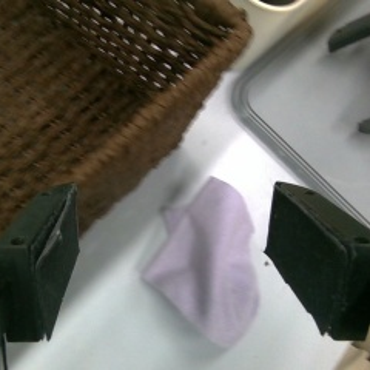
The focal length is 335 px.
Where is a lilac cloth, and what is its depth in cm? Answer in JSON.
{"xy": [212, 258], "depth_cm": 23.5}
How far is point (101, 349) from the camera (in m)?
0.206
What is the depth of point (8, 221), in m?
0.216
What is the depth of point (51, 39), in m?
0.263
